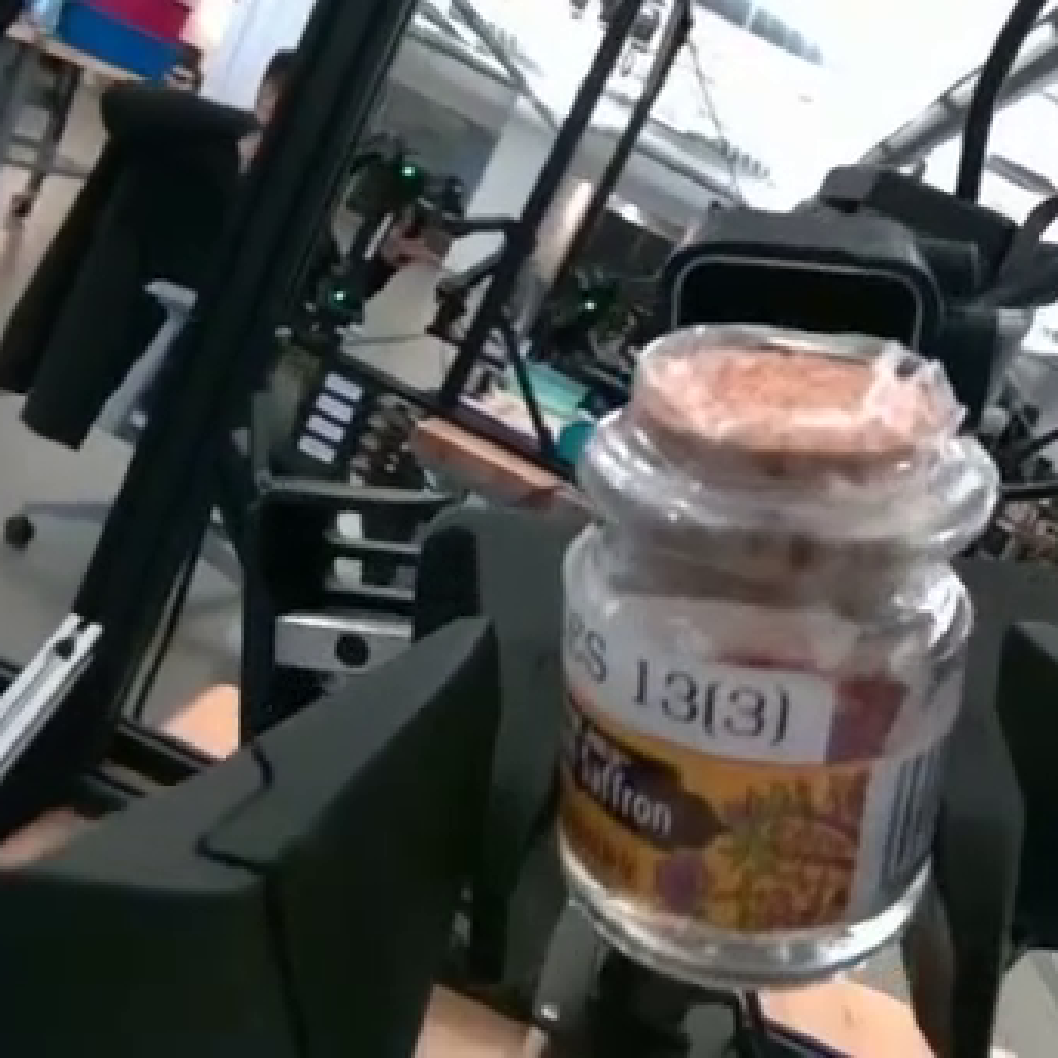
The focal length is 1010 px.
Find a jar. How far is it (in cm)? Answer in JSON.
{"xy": [790, 487], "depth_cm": 8.0}
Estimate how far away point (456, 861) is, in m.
0.089
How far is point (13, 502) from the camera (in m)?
2.548
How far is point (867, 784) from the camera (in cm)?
8.8
